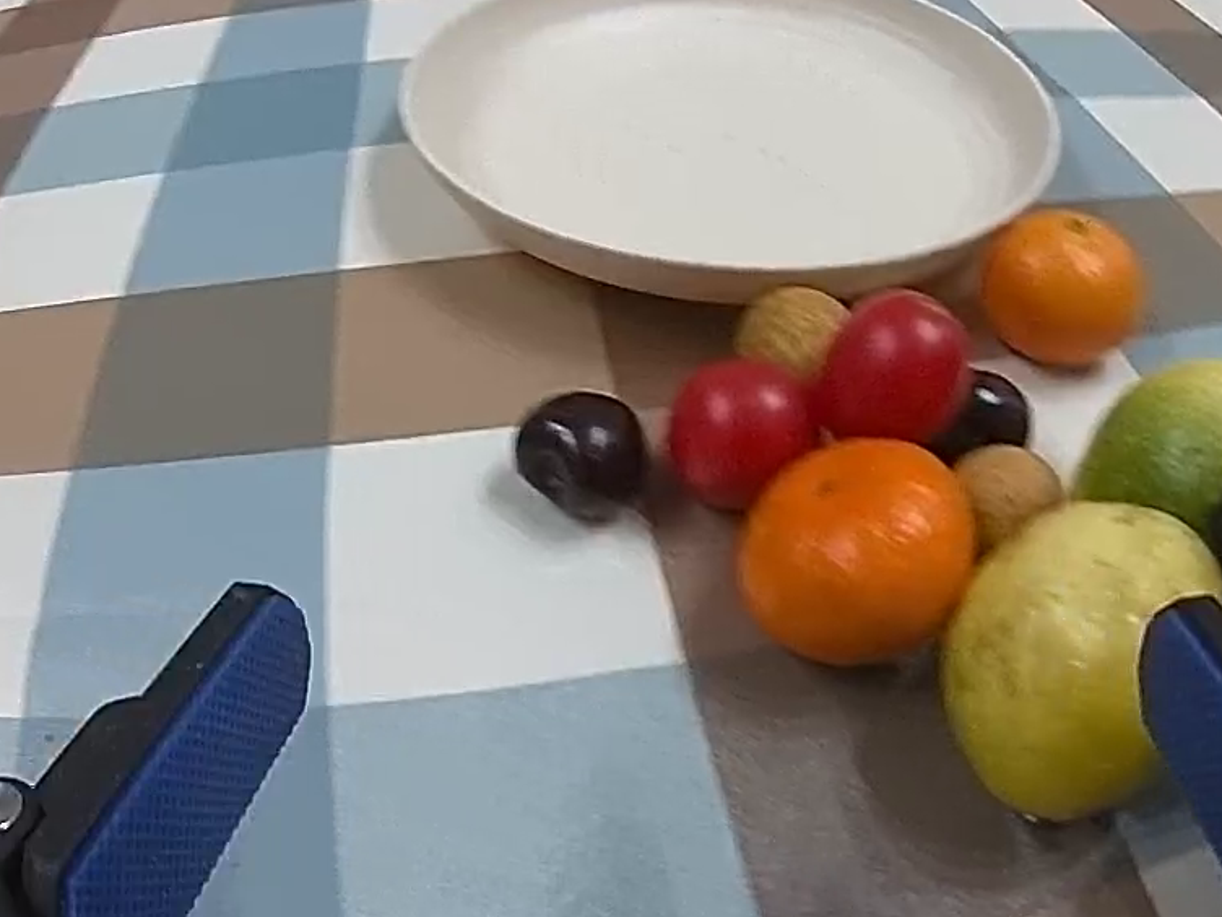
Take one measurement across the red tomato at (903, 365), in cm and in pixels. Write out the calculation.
Real size ≈ 2.7 cm
Edges: (826, 359), (967, 371)
Size in the image = √((967 - 826)² + (371 - 359)²) = 142 px
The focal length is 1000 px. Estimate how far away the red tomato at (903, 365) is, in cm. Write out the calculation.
Depth = focal length × real size / size in the image = 1000 × 2.7 / 142 = 19.0 cm
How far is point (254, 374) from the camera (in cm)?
22.3
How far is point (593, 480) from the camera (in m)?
0.188
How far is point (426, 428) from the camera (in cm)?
21.5
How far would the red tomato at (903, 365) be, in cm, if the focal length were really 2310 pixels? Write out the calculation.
Depth = focal length × real size / size in the image = 2310 × 2.7 / 142 = 43.9 cm
